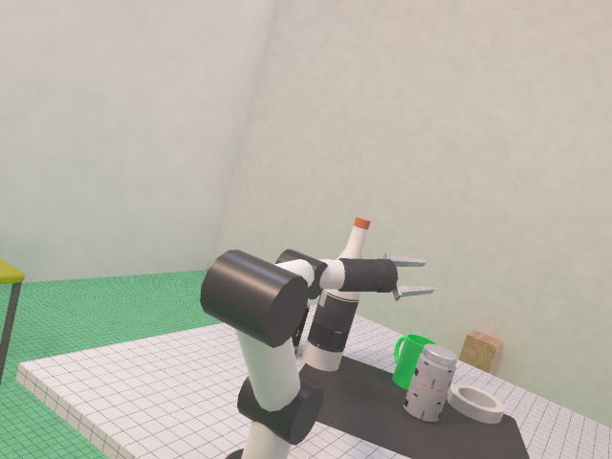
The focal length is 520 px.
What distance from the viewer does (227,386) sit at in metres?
0.837

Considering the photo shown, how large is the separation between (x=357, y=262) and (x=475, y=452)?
0.365 m

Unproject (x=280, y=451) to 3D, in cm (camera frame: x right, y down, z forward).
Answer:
(-2.8, 24.2, 56.8)

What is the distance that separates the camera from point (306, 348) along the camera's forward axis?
3.372 feet

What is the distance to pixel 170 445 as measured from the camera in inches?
25.50

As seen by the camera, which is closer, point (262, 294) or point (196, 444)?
point (262, 294)

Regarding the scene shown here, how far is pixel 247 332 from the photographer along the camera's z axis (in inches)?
17.40

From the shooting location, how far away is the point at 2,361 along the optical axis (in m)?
1.915

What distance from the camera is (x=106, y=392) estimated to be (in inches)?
28.45

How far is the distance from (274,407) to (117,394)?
29.7 centimetres

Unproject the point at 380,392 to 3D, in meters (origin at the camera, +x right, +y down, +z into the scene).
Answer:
(0.140, 0.307, 0.982)

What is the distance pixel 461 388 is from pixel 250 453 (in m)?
0.621

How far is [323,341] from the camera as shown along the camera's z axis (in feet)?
3.284

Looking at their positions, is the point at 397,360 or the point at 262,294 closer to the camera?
the point at 262,294

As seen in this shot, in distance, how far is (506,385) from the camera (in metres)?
1.225

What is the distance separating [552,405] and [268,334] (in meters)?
1.000
